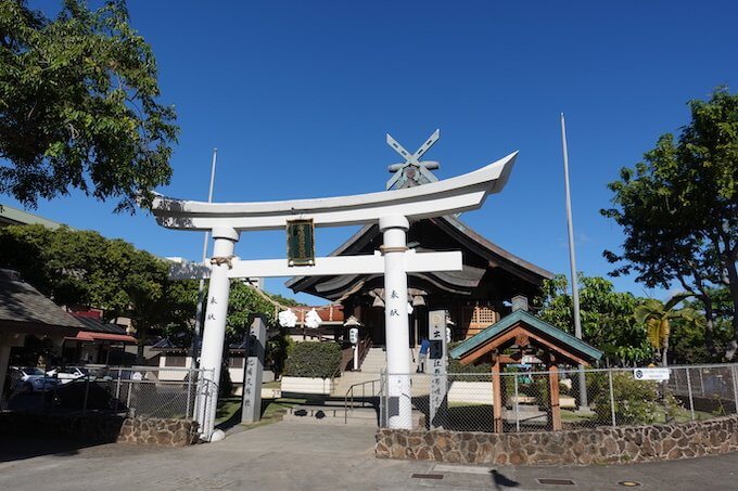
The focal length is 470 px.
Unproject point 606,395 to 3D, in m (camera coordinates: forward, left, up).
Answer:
(11.71, -5.88, -3.71)

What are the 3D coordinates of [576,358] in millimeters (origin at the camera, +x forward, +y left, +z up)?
(10547, -4642, -2521)

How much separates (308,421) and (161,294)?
57.7 ft

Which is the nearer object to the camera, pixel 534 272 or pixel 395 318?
pixel 395 318

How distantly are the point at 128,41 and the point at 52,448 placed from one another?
31.6 ft

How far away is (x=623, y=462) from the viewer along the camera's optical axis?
941 cm

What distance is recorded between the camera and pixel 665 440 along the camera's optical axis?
32.0 feet

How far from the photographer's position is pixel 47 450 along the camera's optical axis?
35.6 ft

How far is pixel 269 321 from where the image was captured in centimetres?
3109

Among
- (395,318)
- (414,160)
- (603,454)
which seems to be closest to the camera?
(603,454)

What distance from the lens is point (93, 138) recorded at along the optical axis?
33.9 feet

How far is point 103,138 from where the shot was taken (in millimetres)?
10141

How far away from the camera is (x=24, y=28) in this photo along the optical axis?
9375mm

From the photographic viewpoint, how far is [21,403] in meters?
16.8

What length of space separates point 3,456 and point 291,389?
13186mm

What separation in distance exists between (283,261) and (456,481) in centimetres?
722

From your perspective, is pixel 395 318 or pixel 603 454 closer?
pixel 603 454

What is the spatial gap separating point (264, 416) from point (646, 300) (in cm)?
1817

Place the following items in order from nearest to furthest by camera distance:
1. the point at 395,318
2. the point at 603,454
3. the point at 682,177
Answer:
1. the point at 603,454
2. the point at 395,318
3. the point at 682,177

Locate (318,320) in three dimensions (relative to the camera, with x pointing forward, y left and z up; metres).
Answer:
(25.52, 2.73, -4.05)

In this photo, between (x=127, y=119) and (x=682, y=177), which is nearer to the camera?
(x=127, y=119)

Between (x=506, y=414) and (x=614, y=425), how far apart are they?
458 cm

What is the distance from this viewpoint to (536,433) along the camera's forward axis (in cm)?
951
